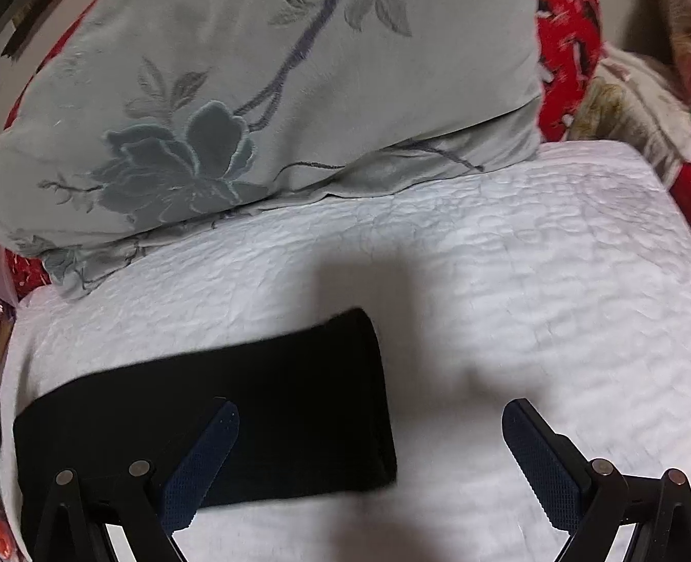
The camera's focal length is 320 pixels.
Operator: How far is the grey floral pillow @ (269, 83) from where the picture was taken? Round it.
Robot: 0.15 metres
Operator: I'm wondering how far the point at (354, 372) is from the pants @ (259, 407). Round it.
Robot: 0.06 metres
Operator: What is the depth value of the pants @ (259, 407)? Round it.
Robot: 0.16 metres
